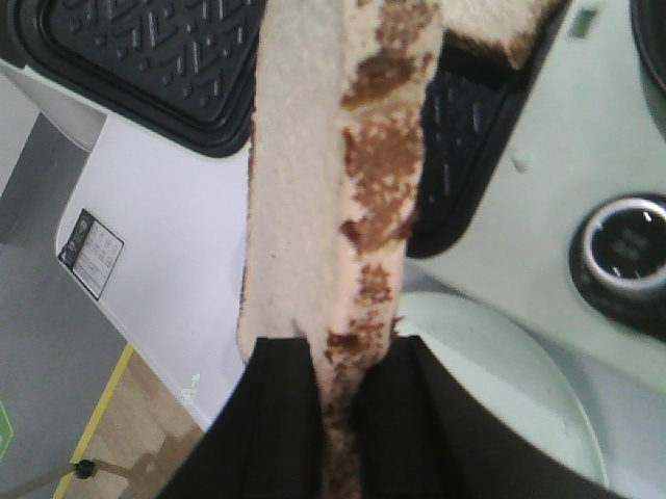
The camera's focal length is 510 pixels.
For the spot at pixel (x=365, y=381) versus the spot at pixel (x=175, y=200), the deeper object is the spot at pixel (x=175, y=200).
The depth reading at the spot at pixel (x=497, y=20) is 0.24 meters.
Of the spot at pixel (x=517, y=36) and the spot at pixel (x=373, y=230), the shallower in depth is the spot at pixel (x=373, y=230).
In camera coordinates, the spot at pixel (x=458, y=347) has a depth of 0.27 meters.
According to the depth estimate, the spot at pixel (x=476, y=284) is 0.22 meters from the camera.
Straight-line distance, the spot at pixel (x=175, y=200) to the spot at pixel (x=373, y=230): 0.42 meters.
